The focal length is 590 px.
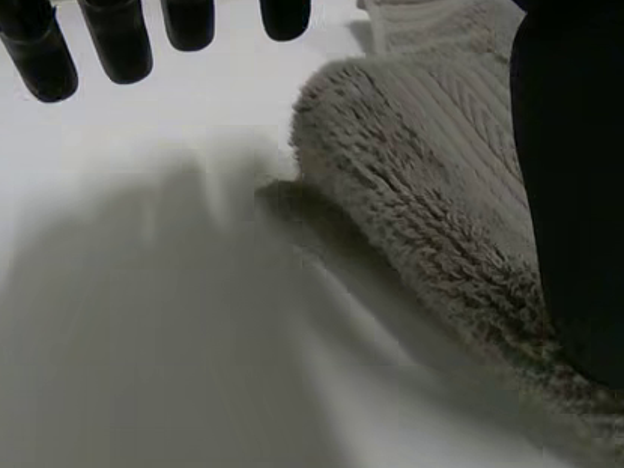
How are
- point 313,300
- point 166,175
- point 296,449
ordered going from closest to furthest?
point 296,449 → point 313,300 → point 166,175

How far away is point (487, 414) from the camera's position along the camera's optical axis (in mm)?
250

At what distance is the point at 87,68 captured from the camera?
0.483 meters

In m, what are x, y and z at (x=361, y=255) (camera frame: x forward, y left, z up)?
(0.320, -0.027, -0.011)

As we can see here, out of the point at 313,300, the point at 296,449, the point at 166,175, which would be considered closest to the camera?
the point at 296,449

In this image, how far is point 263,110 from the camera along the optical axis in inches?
16.89

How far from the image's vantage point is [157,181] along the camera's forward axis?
37.1 cm

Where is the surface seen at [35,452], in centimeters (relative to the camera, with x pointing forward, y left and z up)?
(23.9, 11.5, -9.0)

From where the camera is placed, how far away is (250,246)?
328 mm

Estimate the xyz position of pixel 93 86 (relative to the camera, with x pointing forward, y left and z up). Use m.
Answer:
(0.460, 0.170, 0.115)

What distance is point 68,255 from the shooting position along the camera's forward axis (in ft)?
1.063

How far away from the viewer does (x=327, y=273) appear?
31.1 centimetres

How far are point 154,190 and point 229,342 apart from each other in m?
0.129

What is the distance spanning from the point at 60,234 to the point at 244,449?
0.175 m

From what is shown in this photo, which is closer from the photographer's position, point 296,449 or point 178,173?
point 296,449

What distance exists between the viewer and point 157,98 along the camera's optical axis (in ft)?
1.461

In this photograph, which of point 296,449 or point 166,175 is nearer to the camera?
point 296,449

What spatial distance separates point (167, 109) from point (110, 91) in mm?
56

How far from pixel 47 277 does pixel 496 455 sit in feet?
0.781

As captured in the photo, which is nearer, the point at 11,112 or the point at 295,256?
the point at 295,256

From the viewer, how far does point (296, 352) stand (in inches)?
10.84

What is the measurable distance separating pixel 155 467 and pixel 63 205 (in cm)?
18.6

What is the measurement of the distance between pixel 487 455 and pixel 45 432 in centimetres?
18.5
